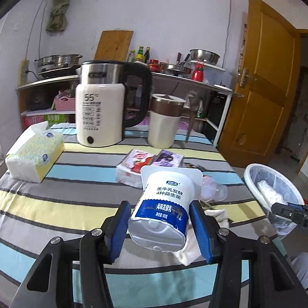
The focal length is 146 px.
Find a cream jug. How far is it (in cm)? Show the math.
Pixel: (165, 123)
Endpoints: (149, 118), (178, 125)
Size in pixels = sqrt((178 - 149)**2 + (125 - 118)**2) = 30 px
True size ~ 7.6 cm
Depth = focal length * true size / size in pixels = 146 * 7.6 / 30 = 37.0 cm
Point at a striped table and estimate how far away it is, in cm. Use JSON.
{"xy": [44, 208], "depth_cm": 17.1}
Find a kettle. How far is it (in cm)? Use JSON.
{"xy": [101, 111], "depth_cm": 30.4}
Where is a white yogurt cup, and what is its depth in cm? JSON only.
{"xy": [162, 208], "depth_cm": 10.1}
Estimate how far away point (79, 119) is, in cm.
31.3
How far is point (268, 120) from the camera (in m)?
1.136
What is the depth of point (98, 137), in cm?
33.8
